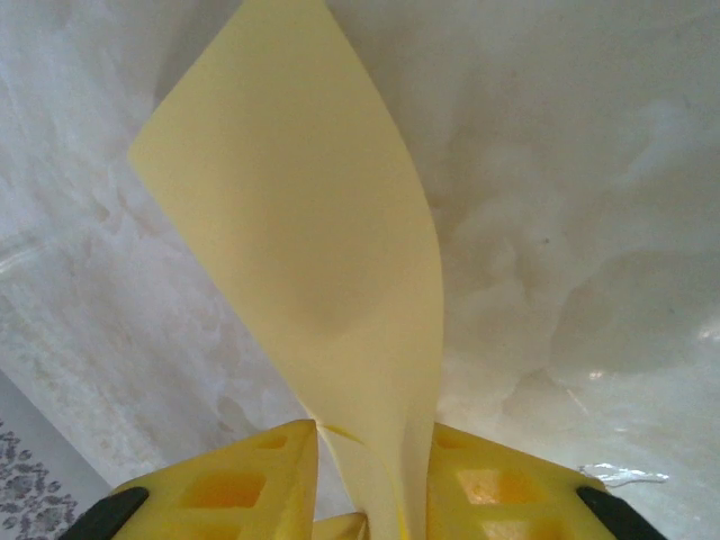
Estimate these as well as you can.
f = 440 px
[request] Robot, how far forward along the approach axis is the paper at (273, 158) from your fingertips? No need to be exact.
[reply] 3 centimeters.
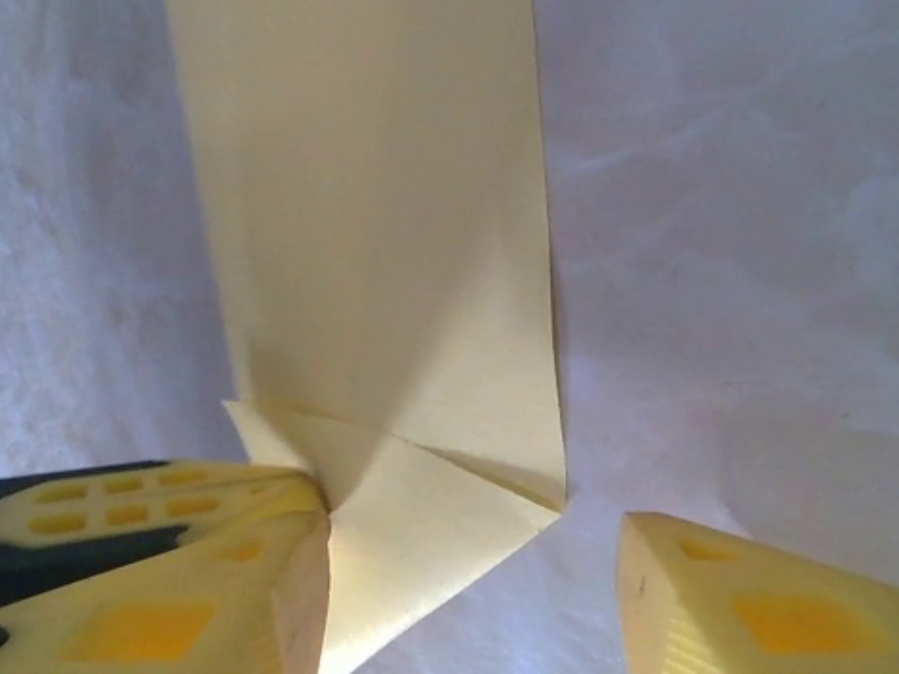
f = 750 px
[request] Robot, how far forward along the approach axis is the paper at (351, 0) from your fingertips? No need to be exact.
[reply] 7 centimeters.
